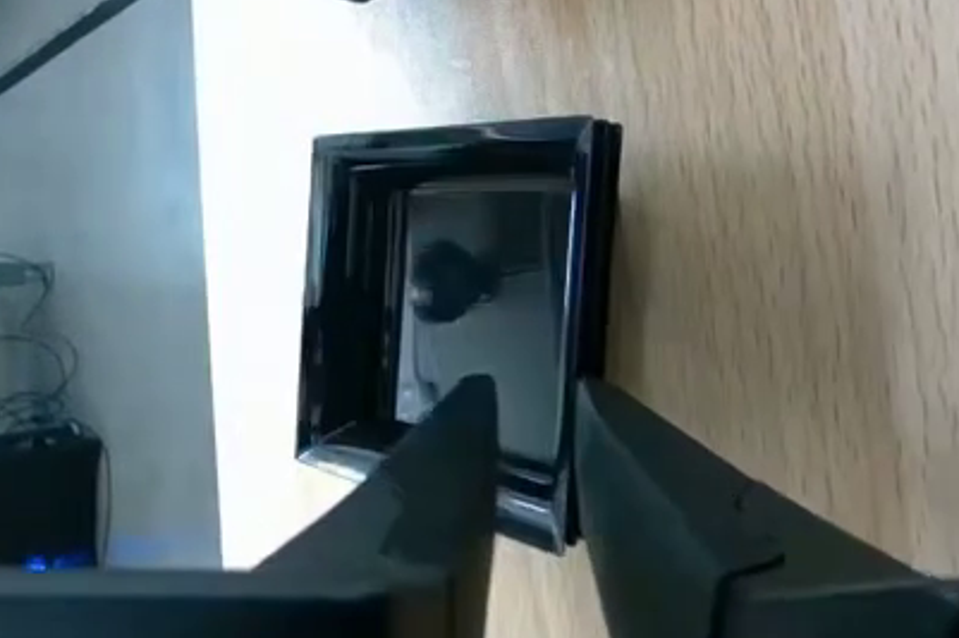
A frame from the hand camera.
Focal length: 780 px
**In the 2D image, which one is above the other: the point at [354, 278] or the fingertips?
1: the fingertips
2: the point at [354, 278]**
2: the point at [354, 278]

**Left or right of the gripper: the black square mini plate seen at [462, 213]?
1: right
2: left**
2: left

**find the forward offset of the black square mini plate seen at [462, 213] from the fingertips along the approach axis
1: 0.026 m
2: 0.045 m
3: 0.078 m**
1: 0.026 m

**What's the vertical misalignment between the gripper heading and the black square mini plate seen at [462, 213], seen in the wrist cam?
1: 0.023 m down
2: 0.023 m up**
2: 0.023 m up

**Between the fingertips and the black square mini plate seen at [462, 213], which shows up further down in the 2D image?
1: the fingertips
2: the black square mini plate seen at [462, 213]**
1: the fingertips

